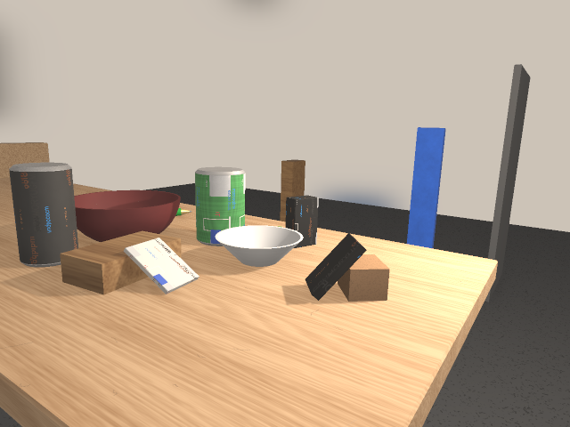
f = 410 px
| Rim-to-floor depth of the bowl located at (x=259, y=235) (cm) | 3.2 |
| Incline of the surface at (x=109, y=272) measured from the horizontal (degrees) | 90 |
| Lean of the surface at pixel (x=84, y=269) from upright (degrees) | 0 |
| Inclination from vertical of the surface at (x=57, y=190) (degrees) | 0 |
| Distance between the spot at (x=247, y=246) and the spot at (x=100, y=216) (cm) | 19.8 |
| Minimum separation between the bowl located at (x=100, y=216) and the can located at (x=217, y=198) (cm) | 2.5 |
